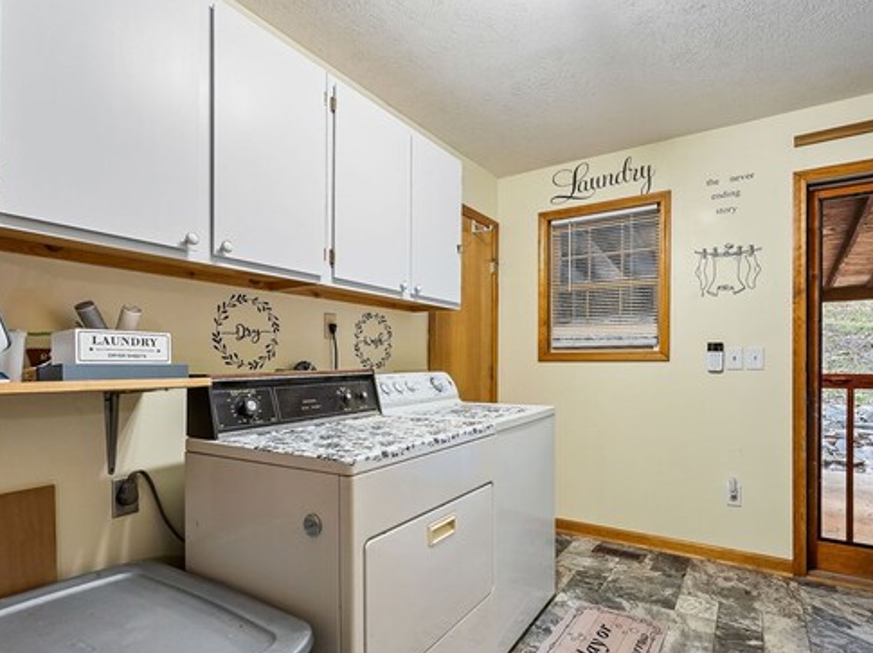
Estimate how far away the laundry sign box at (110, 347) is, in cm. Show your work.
Opposite edges: (50, 345), (172, 345)
Real span ≈ 27.7 cm
Span in the image = 172 - 50 = 122 px
Focal length ≈ 500 px
Distance = focal length * real span / span in the image = 500 * 27.7 / 122 = 113.5 cm
